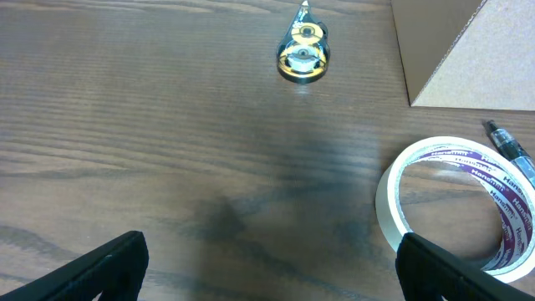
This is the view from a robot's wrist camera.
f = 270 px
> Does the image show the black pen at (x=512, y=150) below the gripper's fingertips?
No.
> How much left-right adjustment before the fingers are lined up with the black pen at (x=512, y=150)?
17.5 cm to the right.
